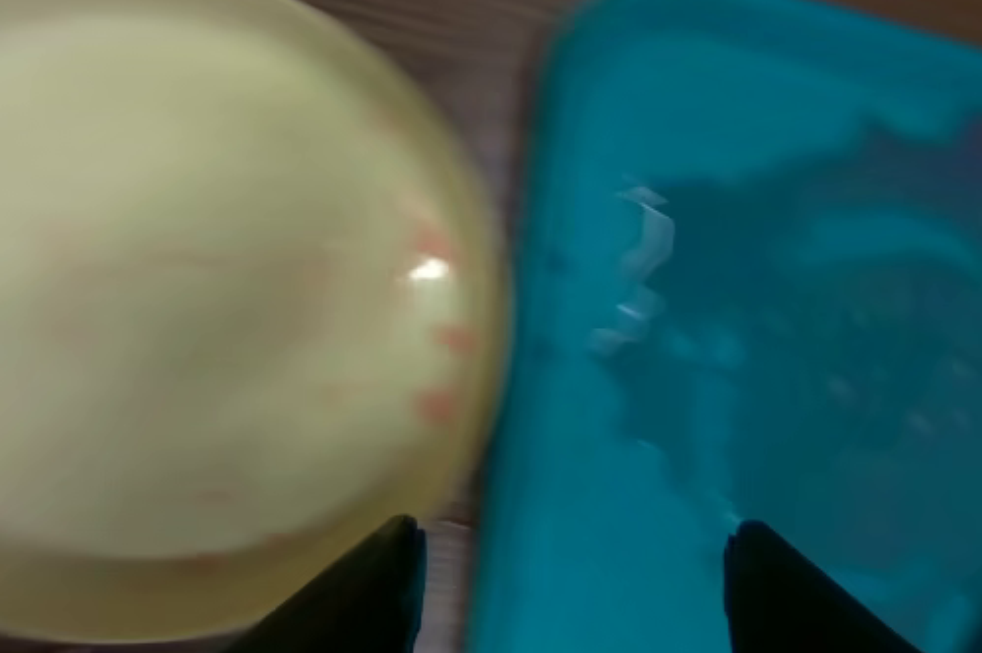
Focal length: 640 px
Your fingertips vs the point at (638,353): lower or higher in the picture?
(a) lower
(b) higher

(a) lower

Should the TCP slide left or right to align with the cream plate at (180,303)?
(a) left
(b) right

(a) left

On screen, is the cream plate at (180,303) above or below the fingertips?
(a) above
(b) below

(a) above

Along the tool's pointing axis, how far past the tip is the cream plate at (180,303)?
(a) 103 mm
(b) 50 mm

(a) 103 mm

